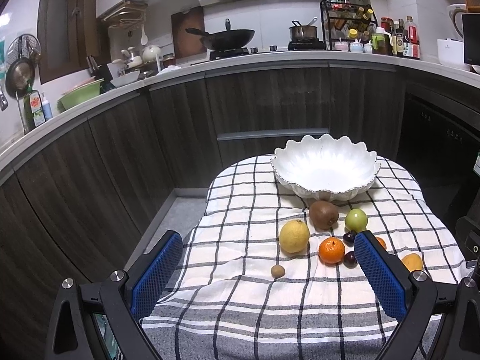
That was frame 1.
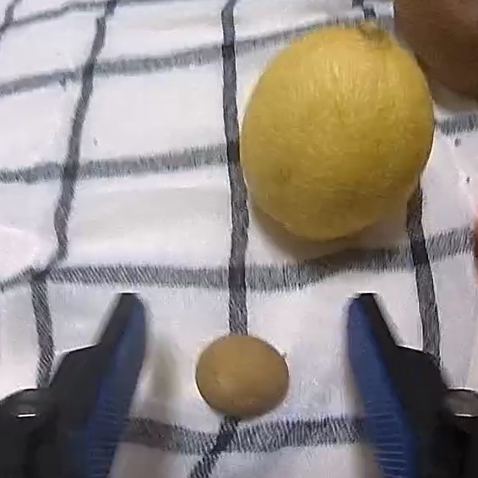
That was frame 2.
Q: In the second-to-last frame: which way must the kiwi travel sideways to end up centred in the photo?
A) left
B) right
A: A)
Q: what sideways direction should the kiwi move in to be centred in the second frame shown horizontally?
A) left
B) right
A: A)
